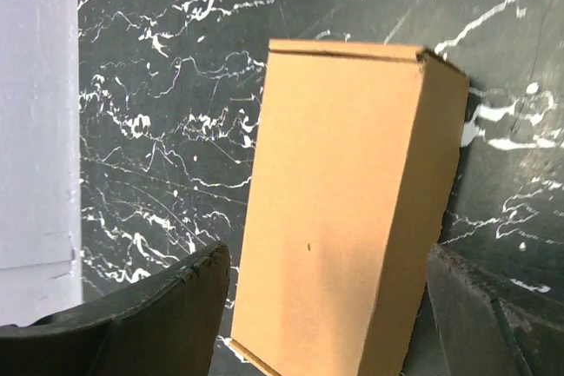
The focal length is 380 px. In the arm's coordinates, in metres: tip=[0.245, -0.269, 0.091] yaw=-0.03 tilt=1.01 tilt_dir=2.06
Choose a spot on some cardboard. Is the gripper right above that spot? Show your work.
Cardboard: at (363, 112)
Spot straight below the gripper: (363, 243)
Gap right in the picture ≈ 0.000 m
Gap up in the picture ≈ 0.058 m
Picture right, in the arm's axes = (cos(yaw), sin(yaw)) = (cos(-0.03), sin(-0.03)) = (1.000, -0.030)
Picture up, in the arm's axes = (-sin(yaw), cos(yaw)) = (0.030, 1.000)
Move = gap right × picture right + gap up × picture up = 0.000 × (1.000, -0.030) + 0.058 × (0.030, 1.000) = (0.002, 0.058) m
Target = tip + move = (0.245, -0.269) + (0.002, 0.058) = (0.247, -0.211) m
Distance to move = √(0.002² + 0.058²) = 0.058 m
Lined up (within 0.02 m)? 0.058 ≥ 0.02, so no
